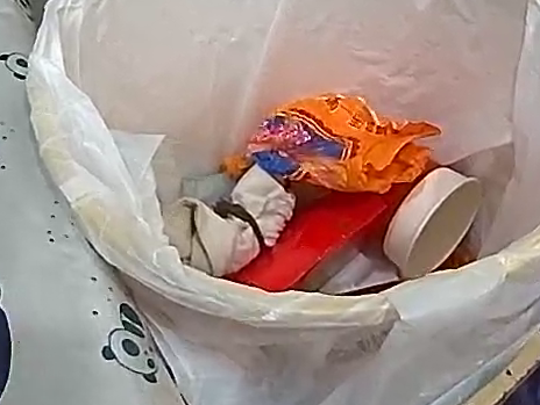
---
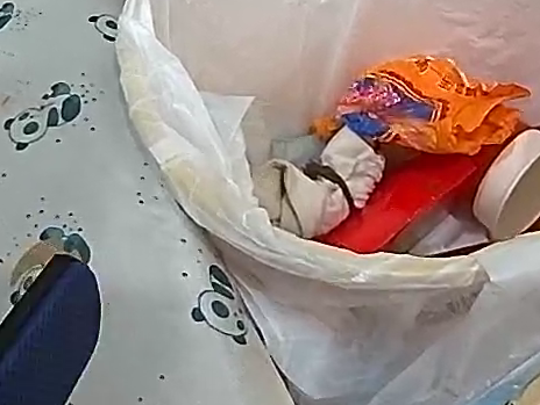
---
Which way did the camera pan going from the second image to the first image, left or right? right
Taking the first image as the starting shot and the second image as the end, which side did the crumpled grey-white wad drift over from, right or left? left
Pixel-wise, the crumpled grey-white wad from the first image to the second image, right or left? right
